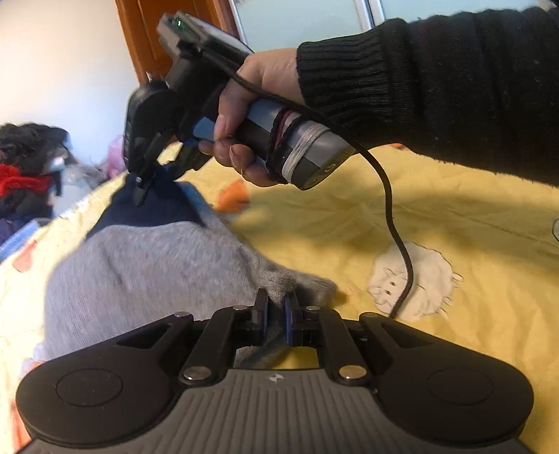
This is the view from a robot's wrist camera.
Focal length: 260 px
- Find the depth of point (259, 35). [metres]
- 1.037 m
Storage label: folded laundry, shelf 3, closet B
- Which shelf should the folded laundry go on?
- Shelf 3
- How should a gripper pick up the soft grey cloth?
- Pinch a raised fold of it and lift gently so it doesn't snag.
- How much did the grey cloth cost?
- Can't tell from the photo.
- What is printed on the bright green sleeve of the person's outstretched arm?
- The sleeve is black, not green, and looks plain.
